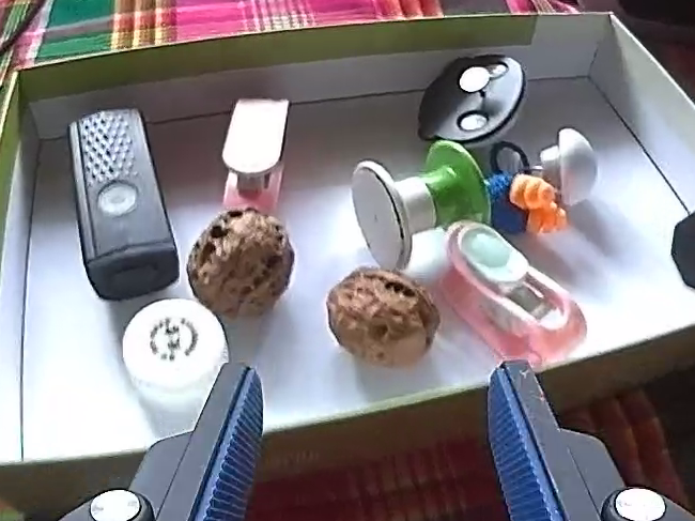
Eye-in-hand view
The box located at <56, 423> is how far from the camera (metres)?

0.158 m

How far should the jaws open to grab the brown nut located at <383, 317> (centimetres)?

3.0 cm

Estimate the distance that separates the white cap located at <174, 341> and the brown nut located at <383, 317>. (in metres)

0.053 m

